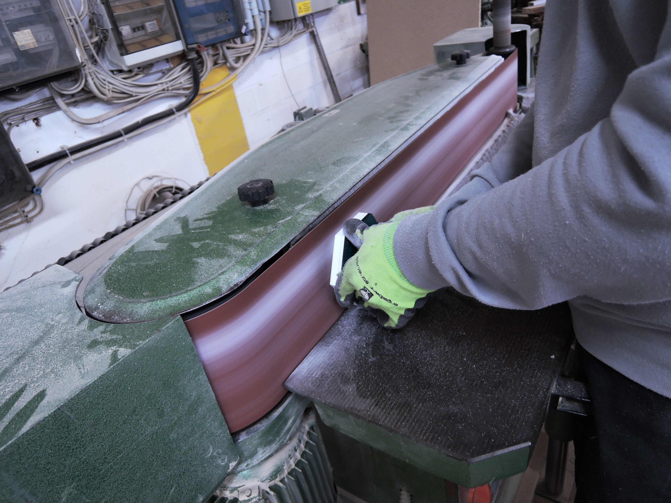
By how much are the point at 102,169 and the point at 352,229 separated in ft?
6.66

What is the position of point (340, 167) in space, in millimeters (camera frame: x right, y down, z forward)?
(10, -160, 820)

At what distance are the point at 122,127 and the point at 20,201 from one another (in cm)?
63

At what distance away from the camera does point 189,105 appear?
2594 mm

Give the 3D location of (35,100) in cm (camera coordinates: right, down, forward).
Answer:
(-138, -70, 199)

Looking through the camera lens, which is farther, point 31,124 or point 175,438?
point 31,124

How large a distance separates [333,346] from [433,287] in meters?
0.20

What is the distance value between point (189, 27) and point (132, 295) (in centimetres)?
228

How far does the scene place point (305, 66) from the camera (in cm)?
334

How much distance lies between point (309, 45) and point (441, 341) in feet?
10.4

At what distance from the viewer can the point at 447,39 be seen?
5.71 feet

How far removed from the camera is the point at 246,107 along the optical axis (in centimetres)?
294

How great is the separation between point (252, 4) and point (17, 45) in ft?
4.72

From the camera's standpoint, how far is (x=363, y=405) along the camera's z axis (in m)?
0.60

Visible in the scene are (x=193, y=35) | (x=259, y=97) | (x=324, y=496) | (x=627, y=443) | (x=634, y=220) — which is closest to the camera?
(x=634, y=220)

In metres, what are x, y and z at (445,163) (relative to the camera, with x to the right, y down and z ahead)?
(0.28, -0.23, 1.12)

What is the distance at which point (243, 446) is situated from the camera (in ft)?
2.07

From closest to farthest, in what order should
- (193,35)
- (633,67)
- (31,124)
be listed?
1. (633,67)
2. (31,124)
3. (193,35)

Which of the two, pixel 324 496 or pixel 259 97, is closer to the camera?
pixel 324 496

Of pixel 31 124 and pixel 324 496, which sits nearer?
pixel 324 496

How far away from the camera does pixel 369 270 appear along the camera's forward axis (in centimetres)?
66

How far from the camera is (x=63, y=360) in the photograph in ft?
1.56

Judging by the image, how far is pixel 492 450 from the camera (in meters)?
0.52
